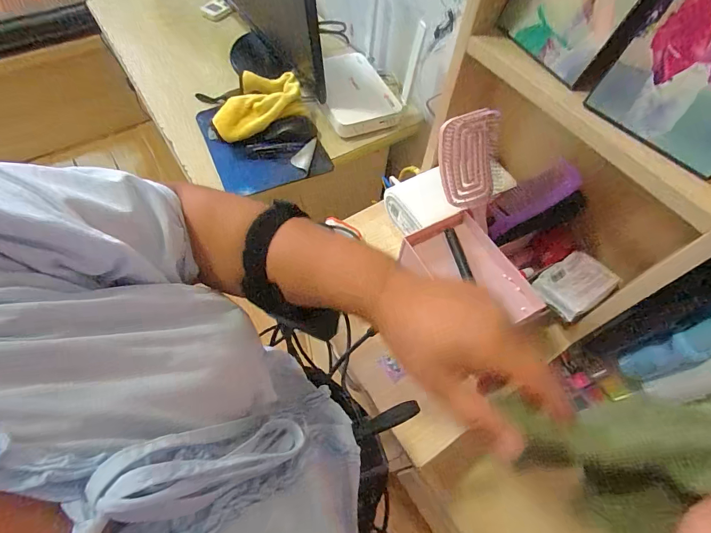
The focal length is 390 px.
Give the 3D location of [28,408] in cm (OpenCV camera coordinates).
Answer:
(-12.5, 5.4, 14.8)

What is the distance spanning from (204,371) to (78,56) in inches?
66.73

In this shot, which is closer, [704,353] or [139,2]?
[704,353]

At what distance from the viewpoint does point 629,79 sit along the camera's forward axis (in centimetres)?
35.7

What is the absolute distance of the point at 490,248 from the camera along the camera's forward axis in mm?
492

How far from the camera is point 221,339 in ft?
0.802

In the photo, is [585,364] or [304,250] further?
[585,364]

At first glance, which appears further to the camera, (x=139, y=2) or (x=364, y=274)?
(x=139, y=2)

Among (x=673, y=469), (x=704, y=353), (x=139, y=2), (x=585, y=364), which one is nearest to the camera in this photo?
(x=673, y=469)

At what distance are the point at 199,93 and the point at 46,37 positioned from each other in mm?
1008

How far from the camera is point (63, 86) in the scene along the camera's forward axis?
1431mm

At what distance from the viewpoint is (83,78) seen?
1444 mm

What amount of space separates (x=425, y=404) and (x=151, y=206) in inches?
15.36

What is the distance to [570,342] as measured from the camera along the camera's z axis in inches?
21.28

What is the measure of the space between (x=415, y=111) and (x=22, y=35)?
4.762ft

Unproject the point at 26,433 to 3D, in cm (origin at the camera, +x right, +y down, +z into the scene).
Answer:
(-12.3, 6.2, 14.4)

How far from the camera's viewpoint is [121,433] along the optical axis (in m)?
0.168

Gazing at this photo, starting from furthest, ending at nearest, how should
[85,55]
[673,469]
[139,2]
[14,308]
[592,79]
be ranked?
[85,55], [139,2], [592,79], [673,469], [14,308]

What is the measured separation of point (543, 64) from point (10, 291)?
0.488m

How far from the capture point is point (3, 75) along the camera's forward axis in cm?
137.3

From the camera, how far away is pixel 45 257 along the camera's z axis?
0.186 meters

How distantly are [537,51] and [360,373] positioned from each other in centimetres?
43.0

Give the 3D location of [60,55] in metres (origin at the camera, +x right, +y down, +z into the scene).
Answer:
(-1.047, -0.750, 1.372)
